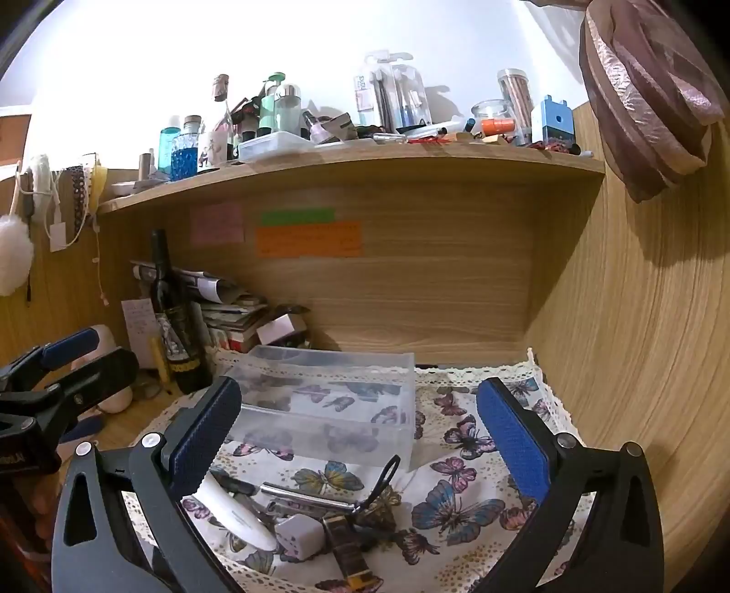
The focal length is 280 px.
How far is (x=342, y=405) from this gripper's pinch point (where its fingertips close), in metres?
0.304

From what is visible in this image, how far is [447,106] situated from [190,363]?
64.2 centimetres

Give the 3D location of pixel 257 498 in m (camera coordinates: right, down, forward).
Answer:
(-0.110, 0.213, 0.239)

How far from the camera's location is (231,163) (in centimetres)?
28.8

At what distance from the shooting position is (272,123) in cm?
36.1

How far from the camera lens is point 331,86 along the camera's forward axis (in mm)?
418

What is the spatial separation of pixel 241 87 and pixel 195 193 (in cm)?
32.4

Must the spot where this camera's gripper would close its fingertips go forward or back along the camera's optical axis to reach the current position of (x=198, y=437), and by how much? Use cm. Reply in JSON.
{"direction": "back", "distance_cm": 5.9}

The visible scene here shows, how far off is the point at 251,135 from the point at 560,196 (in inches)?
18.43

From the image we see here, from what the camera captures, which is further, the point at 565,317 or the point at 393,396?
the point at 393,396

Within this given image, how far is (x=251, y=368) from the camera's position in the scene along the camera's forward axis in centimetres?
43.3

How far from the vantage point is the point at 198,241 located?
543mm

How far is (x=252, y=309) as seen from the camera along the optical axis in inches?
18.53

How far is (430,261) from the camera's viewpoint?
0.479 m

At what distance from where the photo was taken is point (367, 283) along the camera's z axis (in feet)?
1.676

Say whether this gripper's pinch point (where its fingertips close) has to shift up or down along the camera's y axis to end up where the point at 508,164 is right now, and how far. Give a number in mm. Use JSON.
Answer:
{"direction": "up", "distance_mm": 184}

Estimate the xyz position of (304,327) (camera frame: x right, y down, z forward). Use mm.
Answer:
(-104, 47, 537)

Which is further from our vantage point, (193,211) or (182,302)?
(193,211)

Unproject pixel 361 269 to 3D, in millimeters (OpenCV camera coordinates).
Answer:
(6, -60, 505)

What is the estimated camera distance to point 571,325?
30.1 centimetres

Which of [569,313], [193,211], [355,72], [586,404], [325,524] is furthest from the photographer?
[193,211]

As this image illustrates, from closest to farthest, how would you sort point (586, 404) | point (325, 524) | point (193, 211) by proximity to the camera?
point (325, 524)
point (586, 404)
point (193, 211)

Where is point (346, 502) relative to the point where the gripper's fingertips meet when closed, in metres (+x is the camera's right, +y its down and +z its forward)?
(-0.013, 0.170, 0.109)

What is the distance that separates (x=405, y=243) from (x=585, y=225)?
11.75 inches

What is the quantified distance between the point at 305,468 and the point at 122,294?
47.2 cm

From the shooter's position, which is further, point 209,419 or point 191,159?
point 191,159

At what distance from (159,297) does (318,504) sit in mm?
383
